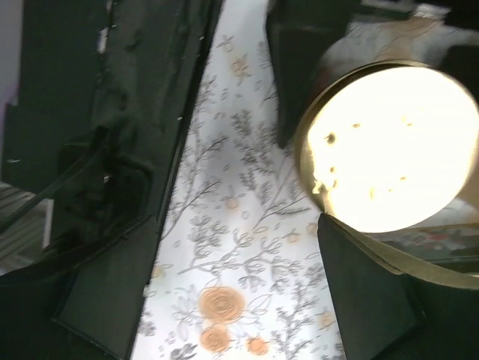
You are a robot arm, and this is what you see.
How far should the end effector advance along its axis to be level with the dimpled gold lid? Approx. 1.7 cm.
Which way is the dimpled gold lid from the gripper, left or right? Right.
